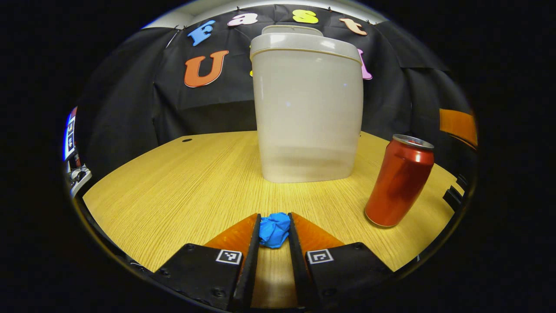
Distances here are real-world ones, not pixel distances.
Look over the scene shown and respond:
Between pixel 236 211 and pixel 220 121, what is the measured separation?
63.5cm

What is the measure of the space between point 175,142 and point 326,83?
26.79 inches

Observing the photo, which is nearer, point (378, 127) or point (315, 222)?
point (315, 222)

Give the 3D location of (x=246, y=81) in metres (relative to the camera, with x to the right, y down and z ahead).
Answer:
(-0.152, -0.444, 0.581)

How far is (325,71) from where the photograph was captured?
0.480ft

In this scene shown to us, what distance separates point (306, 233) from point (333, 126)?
0.535 feet

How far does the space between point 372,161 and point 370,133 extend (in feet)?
1.69

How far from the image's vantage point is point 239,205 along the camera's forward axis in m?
0.18

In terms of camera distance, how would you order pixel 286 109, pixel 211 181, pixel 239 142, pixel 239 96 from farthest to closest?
pixel 239 96 > pixel 239 142 > pixel 211 181 > pixel 286 109

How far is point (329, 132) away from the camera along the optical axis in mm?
191

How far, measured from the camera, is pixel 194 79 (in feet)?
1.80

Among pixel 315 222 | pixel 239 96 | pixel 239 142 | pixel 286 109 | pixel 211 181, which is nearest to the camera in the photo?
pixel 315 222

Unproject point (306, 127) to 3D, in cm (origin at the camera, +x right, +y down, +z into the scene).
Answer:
(4.2, -5.2, 18.7)

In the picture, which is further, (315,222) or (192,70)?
(192,70)

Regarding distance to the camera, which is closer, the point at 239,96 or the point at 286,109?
the point at 286,109

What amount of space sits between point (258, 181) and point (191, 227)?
5.65 inches

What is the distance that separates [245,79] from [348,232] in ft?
2.47

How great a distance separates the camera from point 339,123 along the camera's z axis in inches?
7.25

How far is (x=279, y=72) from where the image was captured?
151 mm

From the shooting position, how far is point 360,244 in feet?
0.21

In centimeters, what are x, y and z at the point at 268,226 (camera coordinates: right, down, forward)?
(-0.8, 7.3, 11.9)

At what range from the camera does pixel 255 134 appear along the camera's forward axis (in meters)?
0.60

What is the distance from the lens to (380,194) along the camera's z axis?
0.381 ft
